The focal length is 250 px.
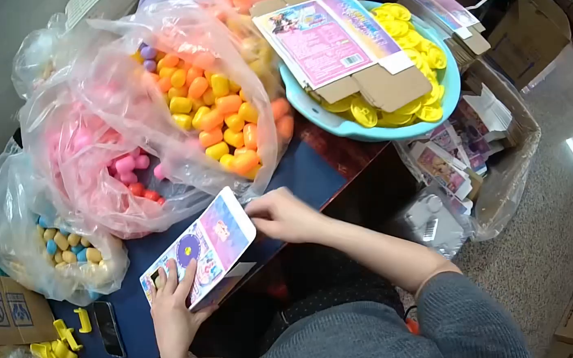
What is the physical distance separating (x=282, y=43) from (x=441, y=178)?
0.637 metres

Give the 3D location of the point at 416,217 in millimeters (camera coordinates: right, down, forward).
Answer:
(321, 95, 558)

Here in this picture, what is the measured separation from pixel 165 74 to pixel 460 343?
64.2 cm

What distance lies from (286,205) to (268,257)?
153 mm

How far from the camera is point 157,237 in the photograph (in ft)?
1.605

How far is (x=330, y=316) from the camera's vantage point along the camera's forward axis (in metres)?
0.287

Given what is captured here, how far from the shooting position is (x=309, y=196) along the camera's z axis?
0.470 metres

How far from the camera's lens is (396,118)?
364 millimetres

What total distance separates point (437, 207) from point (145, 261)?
2.338 ft

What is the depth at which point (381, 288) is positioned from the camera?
1.555ft

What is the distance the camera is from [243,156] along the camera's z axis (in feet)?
1.450

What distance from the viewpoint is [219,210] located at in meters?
0.393

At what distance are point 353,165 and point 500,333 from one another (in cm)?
39.3

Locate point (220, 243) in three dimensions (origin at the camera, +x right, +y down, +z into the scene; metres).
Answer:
(-0.100, 0.097, 0.363)

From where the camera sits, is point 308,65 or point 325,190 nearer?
point 308,65

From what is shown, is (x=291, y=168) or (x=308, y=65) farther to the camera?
(x=291, y=168)

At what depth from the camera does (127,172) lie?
47.5cm

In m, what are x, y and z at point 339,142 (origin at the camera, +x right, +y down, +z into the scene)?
(0.105, -0.074, 0.494)

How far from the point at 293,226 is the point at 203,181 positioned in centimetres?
19.0

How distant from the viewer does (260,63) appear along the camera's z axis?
413 millimetres
